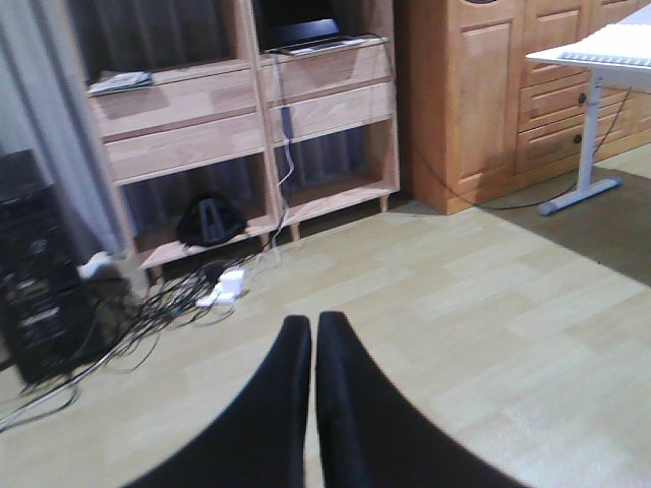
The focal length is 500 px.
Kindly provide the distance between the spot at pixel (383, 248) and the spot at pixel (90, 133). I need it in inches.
About 50.1 in.
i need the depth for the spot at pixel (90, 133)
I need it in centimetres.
I'd say 204.4 cm.
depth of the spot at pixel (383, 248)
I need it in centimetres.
Around 202.9 cm.
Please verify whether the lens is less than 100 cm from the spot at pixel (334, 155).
No
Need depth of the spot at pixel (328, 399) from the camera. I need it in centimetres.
Its depth is about 9.1 cm.
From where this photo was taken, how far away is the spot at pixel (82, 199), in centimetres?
Approximately 212.2 cm.
